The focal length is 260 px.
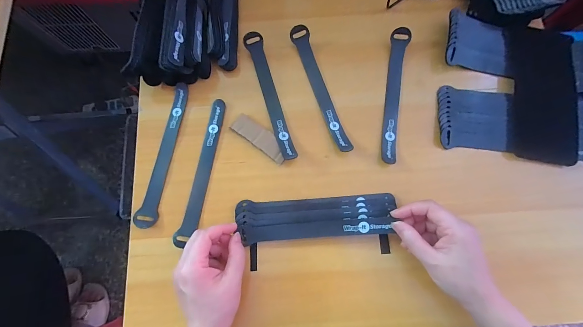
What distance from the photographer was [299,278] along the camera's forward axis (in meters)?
0.315

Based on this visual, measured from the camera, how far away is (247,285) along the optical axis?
308mm

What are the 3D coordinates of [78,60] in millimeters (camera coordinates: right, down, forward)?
(-856, -416, 1037)

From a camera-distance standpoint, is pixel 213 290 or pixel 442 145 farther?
pixel 442 145

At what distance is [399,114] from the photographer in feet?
1.189

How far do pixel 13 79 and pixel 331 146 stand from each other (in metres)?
1.085

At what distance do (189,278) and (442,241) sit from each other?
265 millimetres

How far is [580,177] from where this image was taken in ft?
1.120

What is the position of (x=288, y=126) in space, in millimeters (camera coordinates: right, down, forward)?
(-4, -52, 358)

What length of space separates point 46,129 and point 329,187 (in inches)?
42.82

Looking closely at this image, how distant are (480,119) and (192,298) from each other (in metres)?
0.417

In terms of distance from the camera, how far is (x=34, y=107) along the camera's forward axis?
877 mm

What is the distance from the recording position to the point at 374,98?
1.217ft

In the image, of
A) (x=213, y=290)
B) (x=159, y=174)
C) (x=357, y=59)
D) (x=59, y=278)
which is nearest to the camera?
(x=213, y=290)

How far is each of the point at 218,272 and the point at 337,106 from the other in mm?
262

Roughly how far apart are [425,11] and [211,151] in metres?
0.384

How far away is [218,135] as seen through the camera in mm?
356

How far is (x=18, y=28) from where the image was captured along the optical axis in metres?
0.832

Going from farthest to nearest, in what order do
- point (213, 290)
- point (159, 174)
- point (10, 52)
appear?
1. point (10, 52)
2. point (159, 174)
3. point (213, 290)

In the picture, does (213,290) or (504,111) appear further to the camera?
(504,111)

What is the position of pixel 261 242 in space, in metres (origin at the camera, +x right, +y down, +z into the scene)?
(-0.038, 0.100, 0.324)

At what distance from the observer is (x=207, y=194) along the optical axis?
0.336 m
